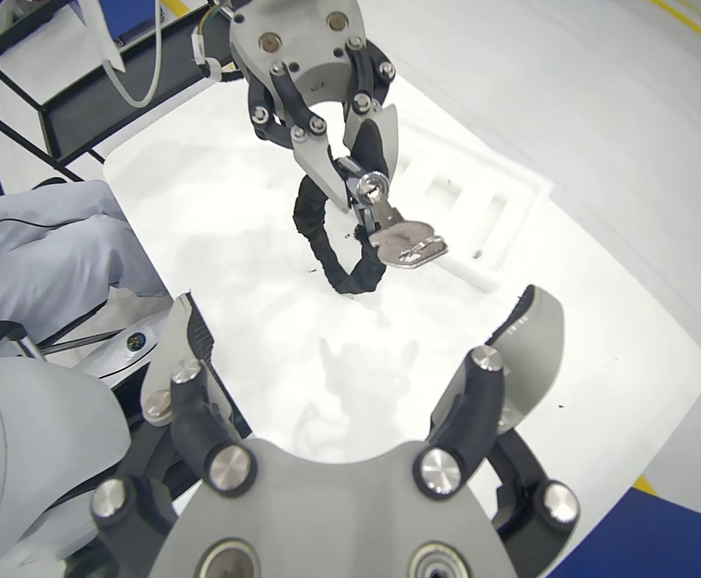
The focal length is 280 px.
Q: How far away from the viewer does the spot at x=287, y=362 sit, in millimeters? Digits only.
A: 421
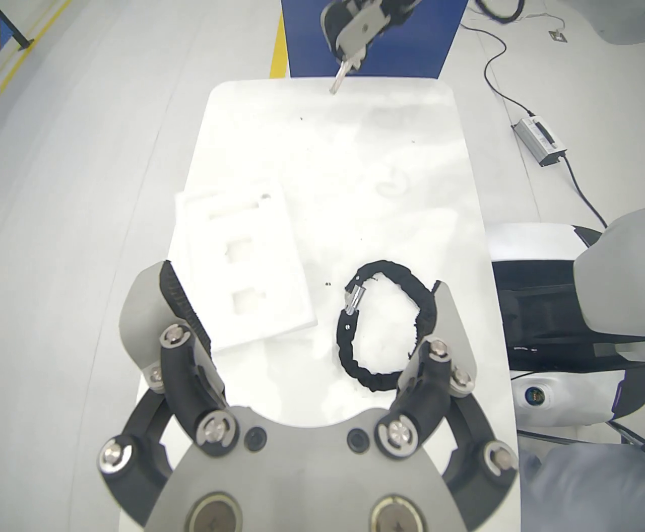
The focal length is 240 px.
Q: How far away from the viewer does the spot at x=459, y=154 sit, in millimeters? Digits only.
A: 494
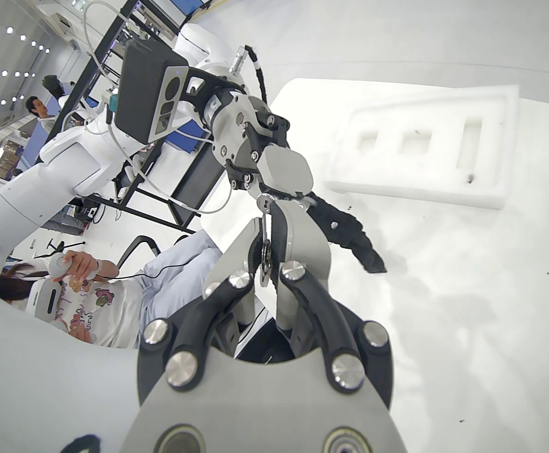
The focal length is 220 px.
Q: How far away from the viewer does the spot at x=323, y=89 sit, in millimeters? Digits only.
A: 611
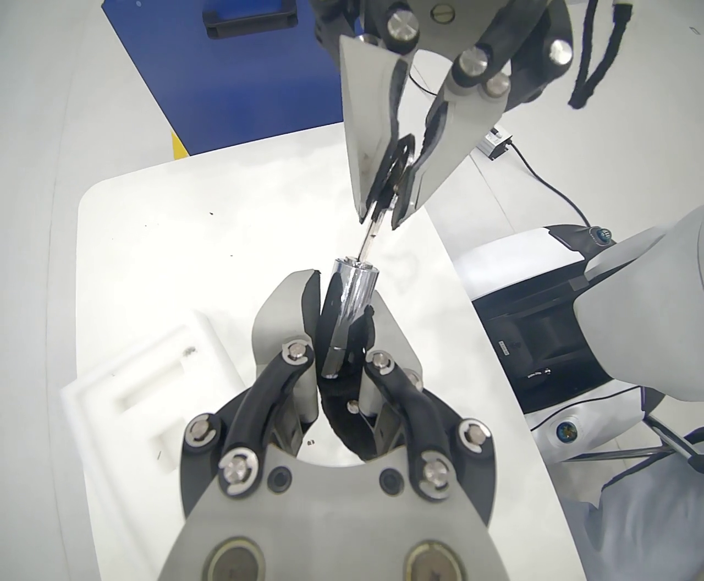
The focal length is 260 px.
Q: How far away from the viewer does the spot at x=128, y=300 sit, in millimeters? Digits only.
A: 398
